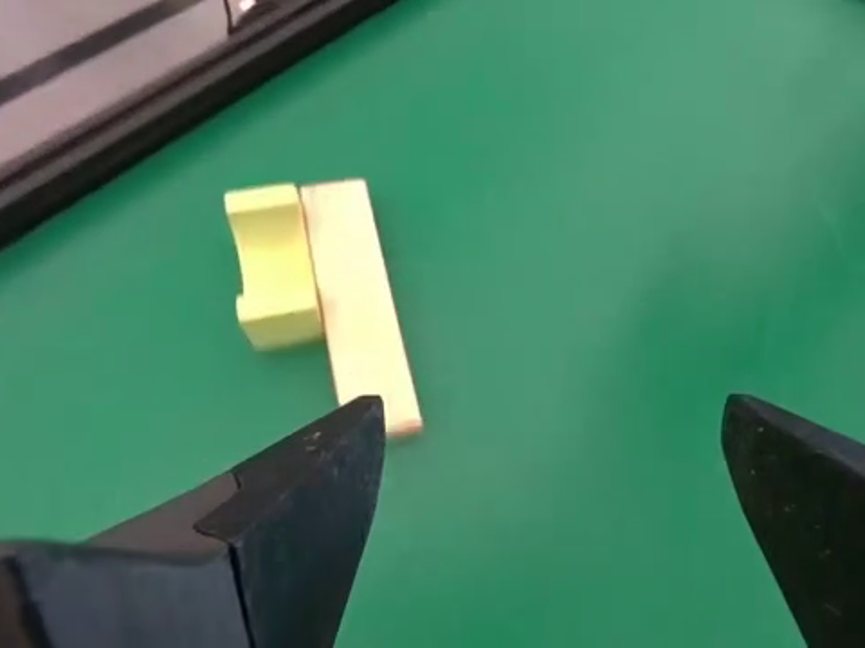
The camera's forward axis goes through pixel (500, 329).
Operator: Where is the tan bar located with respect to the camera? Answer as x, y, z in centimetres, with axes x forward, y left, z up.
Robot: (24.3, 5.9, 1.2)
